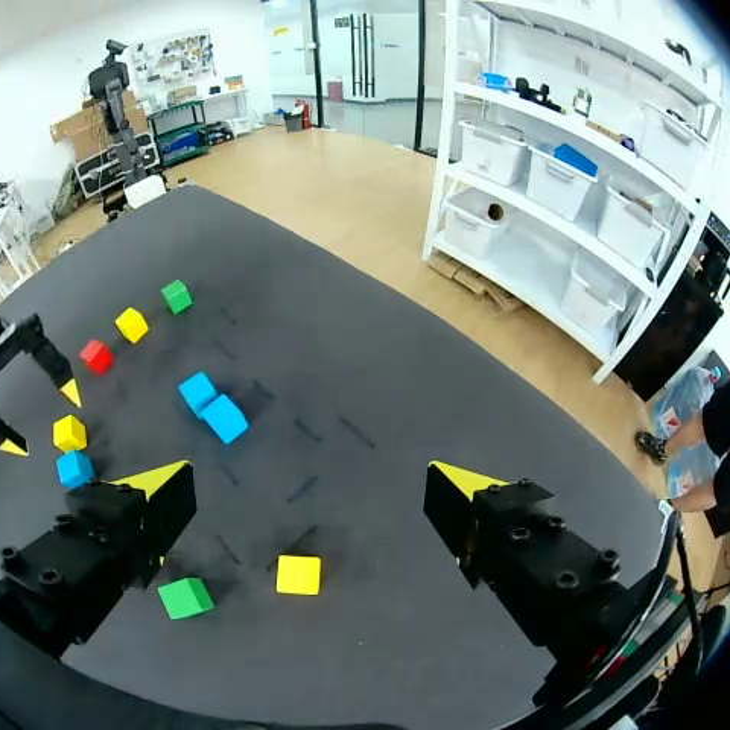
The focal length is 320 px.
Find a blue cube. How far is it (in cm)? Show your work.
Pixel: (225, 418)
Edges: (211, 403), (238, 434)
Apparent span = sqrt((238 - 211)^2 + (434 - 403)^2) = 41 px
Physical span: about 3.8 cm
Distance from the camera = focal length * physical span / apparent span = 320 * 3.8 / 41 = 29.7 cm
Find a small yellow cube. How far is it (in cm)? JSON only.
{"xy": [70, 432], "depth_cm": 26.6}
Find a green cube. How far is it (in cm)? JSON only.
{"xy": [184, 599], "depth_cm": 17.7}
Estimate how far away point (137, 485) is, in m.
0.08
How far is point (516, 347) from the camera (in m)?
1.21
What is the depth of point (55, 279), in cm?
50.1
